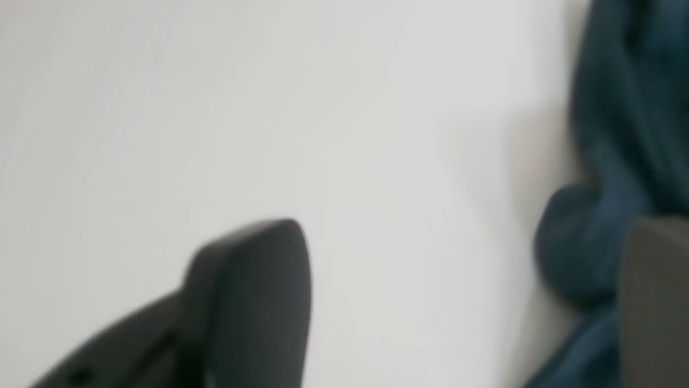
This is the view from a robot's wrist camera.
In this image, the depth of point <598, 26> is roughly 21.4 cm.
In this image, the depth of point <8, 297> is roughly 16.6 cm.
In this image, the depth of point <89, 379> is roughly 8.2 cm.
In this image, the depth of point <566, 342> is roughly 19.7 cm.
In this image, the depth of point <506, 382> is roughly 19.8 cm.
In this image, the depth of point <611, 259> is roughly 19.8 cm.
